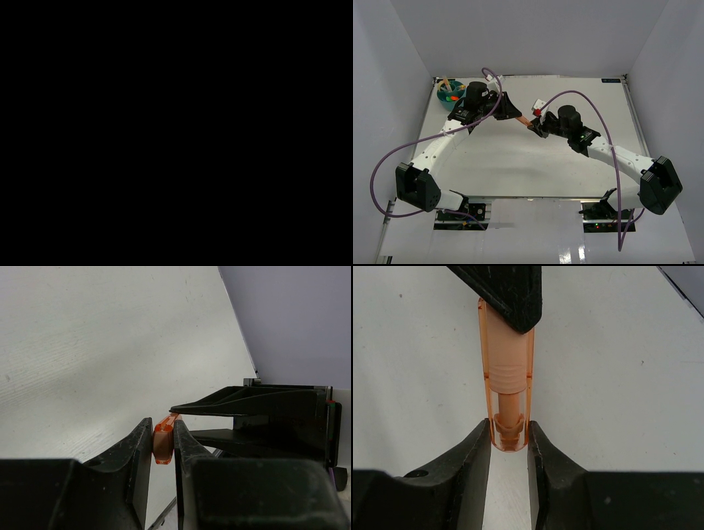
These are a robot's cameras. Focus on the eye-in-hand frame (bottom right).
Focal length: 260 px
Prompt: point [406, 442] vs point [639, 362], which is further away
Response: Point [639, 362].

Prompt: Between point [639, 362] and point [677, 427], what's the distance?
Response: 11.9 centimeters.

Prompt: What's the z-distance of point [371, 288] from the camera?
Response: 40.2 centimeters.

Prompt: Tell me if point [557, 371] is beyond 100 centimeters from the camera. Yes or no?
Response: No.

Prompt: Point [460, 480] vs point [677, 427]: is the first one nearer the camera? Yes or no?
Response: Yes.

